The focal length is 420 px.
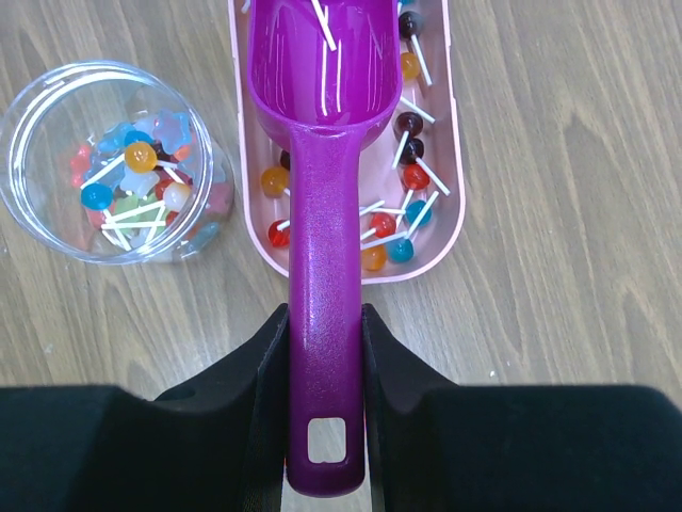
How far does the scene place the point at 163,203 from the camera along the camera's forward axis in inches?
7.88

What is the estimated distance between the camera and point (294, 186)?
135 millimetres

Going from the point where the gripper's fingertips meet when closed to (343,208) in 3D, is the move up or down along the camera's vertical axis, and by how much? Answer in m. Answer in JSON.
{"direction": "up", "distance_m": 0.035}

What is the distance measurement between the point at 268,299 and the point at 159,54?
14.8 cm

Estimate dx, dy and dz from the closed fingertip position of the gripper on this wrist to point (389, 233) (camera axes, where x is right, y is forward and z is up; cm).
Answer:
(3.0, 7.3, 3.3)

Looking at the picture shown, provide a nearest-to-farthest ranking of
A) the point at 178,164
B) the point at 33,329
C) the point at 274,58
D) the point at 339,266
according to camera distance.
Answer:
the point at 339,266 → the point at 274,58 → the point at 178,164 → the point at 33,329

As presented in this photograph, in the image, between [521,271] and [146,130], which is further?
[521,271]

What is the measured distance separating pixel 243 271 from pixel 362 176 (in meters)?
0.084

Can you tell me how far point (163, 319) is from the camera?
229 mm

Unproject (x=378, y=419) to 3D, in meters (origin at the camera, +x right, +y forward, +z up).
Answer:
(0.006, 0.069, -0.027)

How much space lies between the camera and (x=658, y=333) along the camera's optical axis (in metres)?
0.245

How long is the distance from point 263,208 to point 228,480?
181mm

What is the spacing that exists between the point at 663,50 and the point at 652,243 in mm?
115

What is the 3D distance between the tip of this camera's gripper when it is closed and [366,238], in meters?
0.084

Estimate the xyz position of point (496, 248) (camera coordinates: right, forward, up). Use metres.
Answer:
(0.087, 0.240, 0.006)

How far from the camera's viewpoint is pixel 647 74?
246 mm

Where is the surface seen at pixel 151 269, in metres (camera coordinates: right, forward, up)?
(-0.105, 0.228, -0.006)

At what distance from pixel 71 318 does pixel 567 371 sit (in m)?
0.281

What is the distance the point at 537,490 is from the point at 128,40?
276mm

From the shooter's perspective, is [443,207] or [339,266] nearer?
[339,266]

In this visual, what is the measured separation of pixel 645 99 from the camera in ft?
0.805

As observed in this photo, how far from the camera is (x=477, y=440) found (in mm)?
32

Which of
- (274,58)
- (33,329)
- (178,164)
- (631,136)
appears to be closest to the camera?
(274,58)

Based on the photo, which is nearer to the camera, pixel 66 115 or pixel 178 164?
pixel 178 164

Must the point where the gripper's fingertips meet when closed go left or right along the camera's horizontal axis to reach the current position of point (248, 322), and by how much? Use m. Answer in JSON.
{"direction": "left", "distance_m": 0.047}

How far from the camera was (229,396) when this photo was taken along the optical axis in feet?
0.241

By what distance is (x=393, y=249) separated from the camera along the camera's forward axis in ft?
0.726
